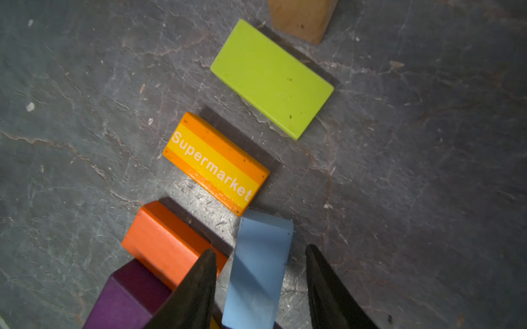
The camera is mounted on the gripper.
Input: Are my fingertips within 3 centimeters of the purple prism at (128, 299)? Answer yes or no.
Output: No.
